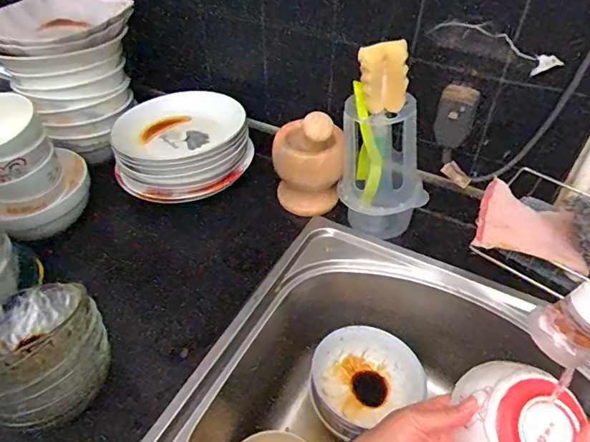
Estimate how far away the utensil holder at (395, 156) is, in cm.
61.7
